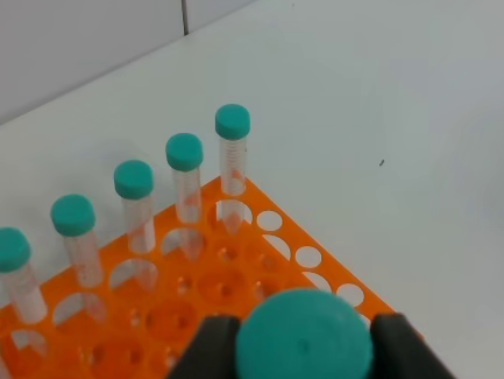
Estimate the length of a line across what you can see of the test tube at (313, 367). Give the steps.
Actual size ≈ 1.9 cm
Endpoints: (235, 367), (373, 367)
Size in the image = 373 - 235 = 138 px
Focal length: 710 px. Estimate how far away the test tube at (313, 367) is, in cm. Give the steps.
Distance from the camera = focal length · actual size / size in the image = 710 · 1.9 / 138 = 9.8 cm
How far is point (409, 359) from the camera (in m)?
0.098
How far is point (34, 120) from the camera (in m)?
0.518
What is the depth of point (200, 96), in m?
0.550
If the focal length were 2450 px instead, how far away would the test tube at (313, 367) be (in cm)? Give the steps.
Distance from the camera = focal length · actual size / size in the image = 2450 · 1.9 / 138 = 33.7 cm
